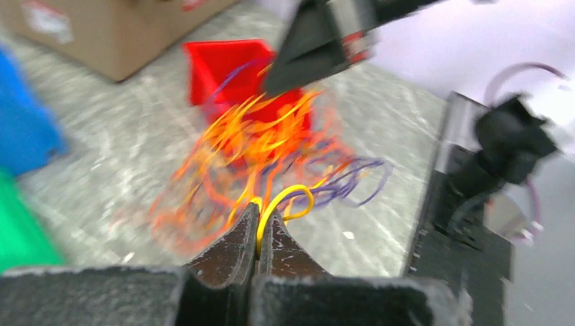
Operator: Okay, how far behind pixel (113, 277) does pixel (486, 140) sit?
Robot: 38.6 cm
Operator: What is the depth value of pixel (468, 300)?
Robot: 37.9 cm
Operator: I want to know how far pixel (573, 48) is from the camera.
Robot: 58.4 cm
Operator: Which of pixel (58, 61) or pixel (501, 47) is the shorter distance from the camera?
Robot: pixel (58, 61)
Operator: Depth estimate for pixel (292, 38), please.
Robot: 28.0 cm
